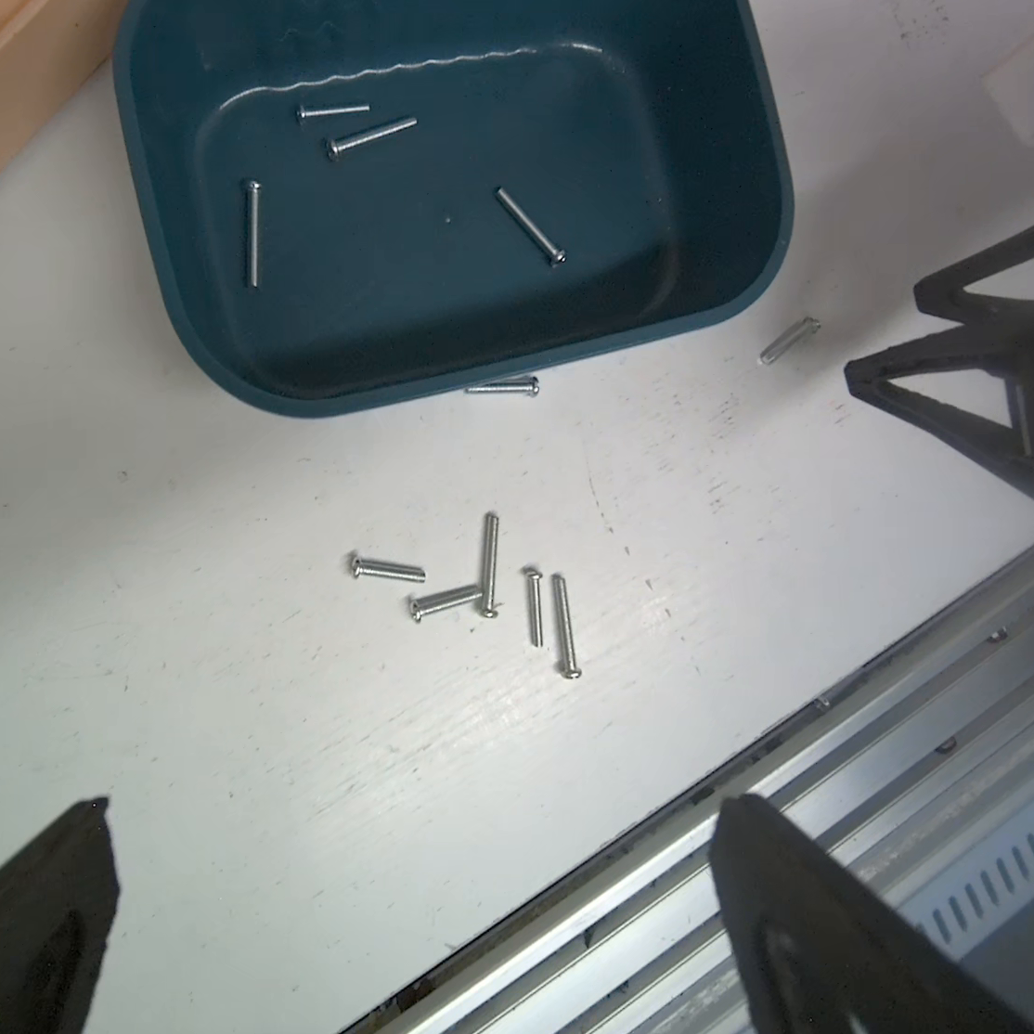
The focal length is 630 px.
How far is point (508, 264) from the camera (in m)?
0.30
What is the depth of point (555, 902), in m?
0.29
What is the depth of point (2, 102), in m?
0.24
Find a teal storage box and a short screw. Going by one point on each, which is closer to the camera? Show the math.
Teal storage box: pixel (767, 175), depth ≈ 26.1 cm
Short screw: pixel (790, 342), depth ≈ 31.7 cm
Compare the depths: 26.1 < 31.7
Closer to the camera: teal storage box
